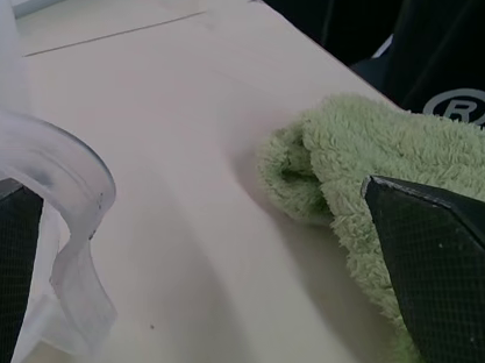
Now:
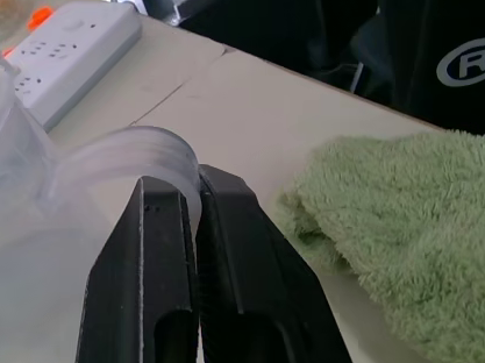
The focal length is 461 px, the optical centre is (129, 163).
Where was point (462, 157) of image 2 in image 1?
[470, 144]
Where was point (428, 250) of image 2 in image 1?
hidden
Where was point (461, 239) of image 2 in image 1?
hidden
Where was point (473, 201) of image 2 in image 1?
[468, 186]
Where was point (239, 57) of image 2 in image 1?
[264, 9]
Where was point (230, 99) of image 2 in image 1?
[245, 42]
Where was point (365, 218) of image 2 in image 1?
[363, 166]
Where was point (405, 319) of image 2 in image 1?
[372, 263]
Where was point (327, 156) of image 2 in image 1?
[342, 104]
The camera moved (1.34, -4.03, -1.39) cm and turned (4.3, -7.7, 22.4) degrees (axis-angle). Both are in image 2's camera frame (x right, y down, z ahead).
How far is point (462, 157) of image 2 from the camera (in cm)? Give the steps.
In image 1: (470, 144)
Lens distortion: small
With the camera's turn undone = (470, 144) rotated by (-4.3, 7.7, -22.4) degrees = (539, 23)
Disparity in y = 23 − 157 = -134 px
Pixels from centre = 23 − 163 = -140 px
Depth = (focal length × move down − pixels from centre × move ahead) / disparity = (461 × (-4.03) − (-140) × (-1.39)) / (-134) = (-1857.83 − 194.6) / (-134) = -2052.43 / (-134) = 15.3 cm
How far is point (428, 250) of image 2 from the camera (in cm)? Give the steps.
In image 1: hidden, so can't triangulate
Depth ≈ 13.5 cm
